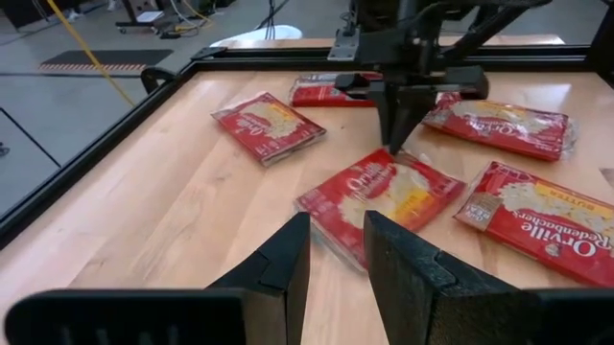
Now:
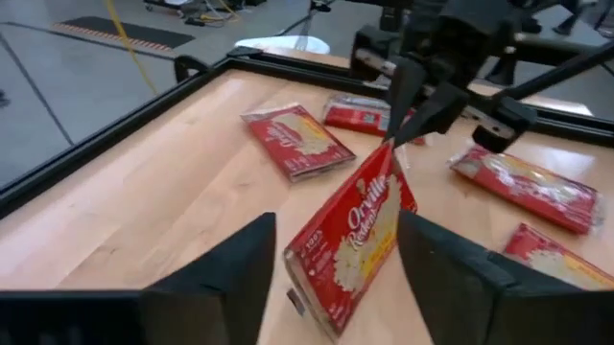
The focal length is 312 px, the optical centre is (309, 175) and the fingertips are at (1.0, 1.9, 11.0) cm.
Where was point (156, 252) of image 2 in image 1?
[143, 255]
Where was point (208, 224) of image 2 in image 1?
[189, 221]
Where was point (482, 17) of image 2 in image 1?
out of view
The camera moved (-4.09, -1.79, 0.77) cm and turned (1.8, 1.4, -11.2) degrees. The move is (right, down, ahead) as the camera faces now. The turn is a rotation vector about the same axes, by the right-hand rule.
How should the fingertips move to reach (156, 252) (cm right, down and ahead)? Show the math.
Match in image 1: (143, 255)
Lens distortion: small
Corrected for the turn = (143, 255) rotated by (-1.8, -1.4, 11.2) degrees = (118, 231)
Parallax in x = 118 - 156 = -38 px
Pixels from centre = 118 - 309 = -191 px
Depth = (focal length * move right - pixels from centre * move ahead) / parallax = (312 * (-4.09) - (-191) * 0.77) / (-38) = (-1276.08 - (-147.07)) / (-38) = -1129.01 / (-38) = 29.7 cm
Right of the camera ~ -14.7 cm
Down from the camera ~ 7.4 cm
Offset = (right, down, depth) - fingertips = (-14.7, 7.4, 29.7) - (1.0, 1.9, 11.0) = (-15.7, 5.5, 18.7) cm
Is that point where the fingertips would close? no
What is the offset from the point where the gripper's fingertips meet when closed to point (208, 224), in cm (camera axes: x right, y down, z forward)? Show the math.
Match in image 1: (189, 221)
Lens distortion: small
Corrected for the turn = (189, 221) rotated by (-1.8, -1.4, 11.2) degrees = (172, 206)
Parallax in x = 172 - 208 = -36 px
Pixels from centre = 172 - 309 = -137 px
Depth = (focal length * move right - pixels from centre * move ahead) / parallax = (312 * (-4.09) - (-137) * 0.77) / (-36) = (-1276.08 - (-105.49)) / (-36) = -1170.59 / (-36) = 32.5 cm
Right of the camera = (x - centre x) * depth / focal length = (208 - 309) * 32.5 / 312 = -10.5 cm
Down from the camera = (y - centre y) * depth / focal length = (224 - 175) * 32.5 / 312 = 5.1 cm
Offset = (right, down, depth) - fingertips = (-10.5, 5.1, 32.5) - (1.0, 1.9, 11.0) = (-11.5, 3.2, 21.5) cm
Is that point where the fingertips would close? no
